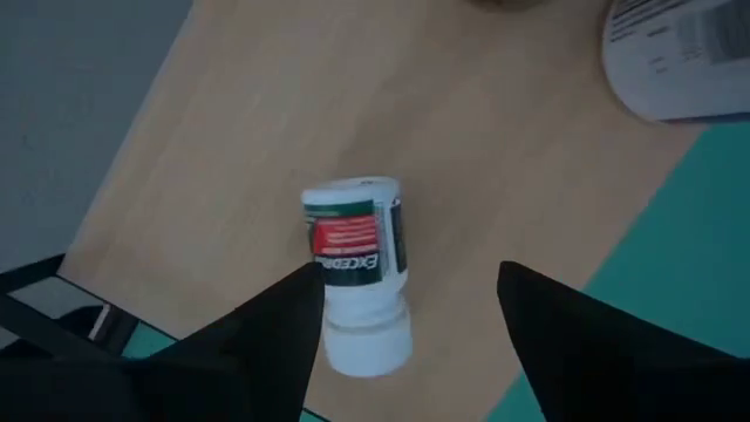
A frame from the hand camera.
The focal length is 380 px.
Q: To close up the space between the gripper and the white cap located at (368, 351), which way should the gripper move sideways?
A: Left
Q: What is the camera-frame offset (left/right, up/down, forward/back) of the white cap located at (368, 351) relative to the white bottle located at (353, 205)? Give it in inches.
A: 0.2 inches to the right, 2.0 inches down, 0.4 inches forward
